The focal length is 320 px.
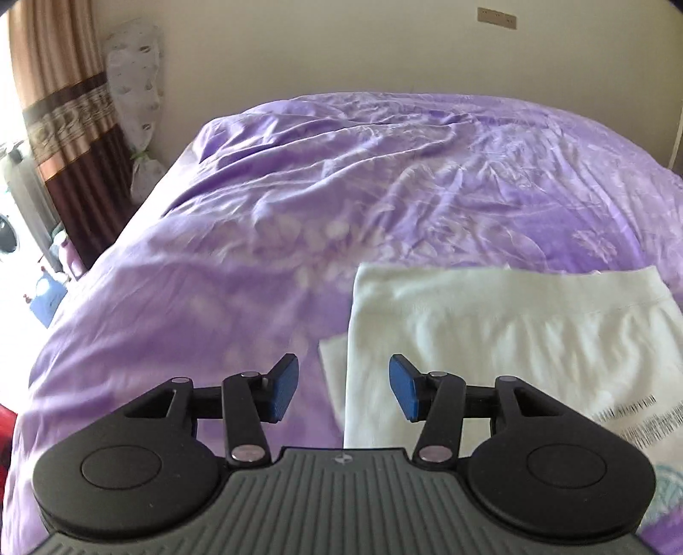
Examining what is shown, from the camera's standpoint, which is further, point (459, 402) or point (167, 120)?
point (167, 120)

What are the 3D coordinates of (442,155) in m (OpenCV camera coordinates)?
(0.193, -0.254, 0.556)

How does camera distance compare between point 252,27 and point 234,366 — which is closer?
point 234,366

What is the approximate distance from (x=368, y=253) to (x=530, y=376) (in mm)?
218

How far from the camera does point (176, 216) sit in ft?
1.191

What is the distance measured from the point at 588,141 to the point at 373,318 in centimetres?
90.1

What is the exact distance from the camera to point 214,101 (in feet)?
4.602

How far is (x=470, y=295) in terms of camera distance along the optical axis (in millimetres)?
306

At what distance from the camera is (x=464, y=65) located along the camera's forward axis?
1.324m

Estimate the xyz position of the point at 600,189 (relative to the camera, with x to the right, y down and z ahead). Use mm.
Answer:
(517, -195, 459)

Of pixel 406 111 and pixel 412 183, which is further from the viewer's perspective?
pixel 406 111

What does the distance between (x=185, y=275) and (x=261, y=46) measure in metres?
1.544

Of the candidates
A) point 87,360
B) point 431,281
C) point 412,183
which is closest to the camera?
point 87,360

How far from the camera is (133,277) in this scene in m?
0.286

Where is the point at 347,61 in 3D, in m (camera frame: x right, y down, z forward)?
(0.025, -1.148, 1.327)

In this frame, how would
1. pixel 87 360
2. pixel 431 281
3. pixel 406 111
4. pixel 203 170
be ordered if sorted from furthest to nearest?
1. pixel 406 111
2. pixel 203 170
3. pixel 431 281
4. pixel 87 360

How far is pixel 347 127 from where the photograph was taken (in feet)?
2.036

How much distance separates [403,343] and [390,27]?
5.450 ft

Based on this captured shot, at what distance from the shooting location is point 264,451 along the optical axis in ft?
0.204

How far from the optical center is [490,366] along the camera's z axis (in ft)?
0.831

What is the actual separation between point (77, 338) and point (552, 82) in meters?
2.266

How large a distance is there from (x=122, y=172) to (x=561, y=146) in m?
1.843

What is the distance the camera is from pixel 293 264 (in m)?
0.340
